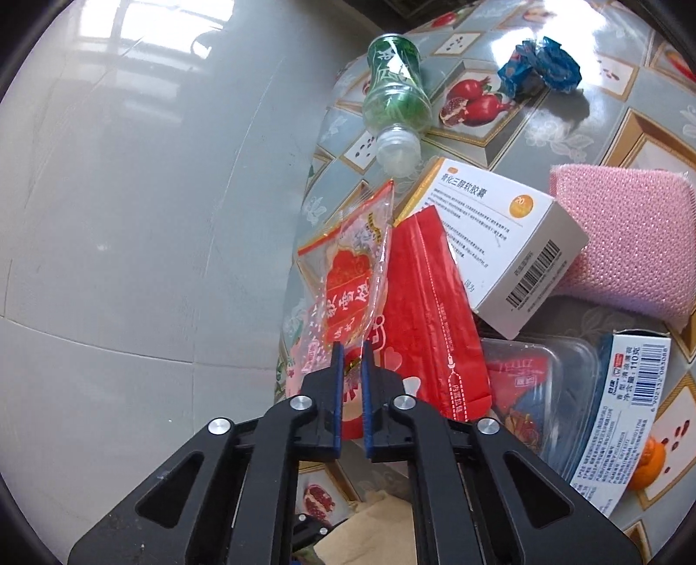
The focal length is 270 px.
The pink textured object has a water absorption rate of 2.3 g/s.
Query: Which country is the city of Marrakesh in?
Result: Morocco
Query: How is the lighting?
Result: The scene is brightly lit, with glare on the shiny surfaces.
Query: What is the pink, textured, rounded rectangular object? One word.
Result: Sponge
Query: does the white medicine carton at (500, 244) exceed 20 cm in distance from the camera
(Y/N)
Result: N.
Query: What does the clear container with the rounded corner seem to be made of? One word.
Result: Plastic
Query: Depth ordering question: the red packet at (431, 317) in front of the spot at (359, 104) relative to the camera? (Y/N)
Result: Y.
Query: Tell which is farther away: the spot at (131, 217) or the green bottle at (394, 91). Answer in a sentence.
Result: Checking the spot at (131, 217) against the green bottle at (394, 91), the farther from the camera turns out to be the spot at (131, 217).
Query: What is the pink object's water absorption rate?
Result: 2.3 g/s
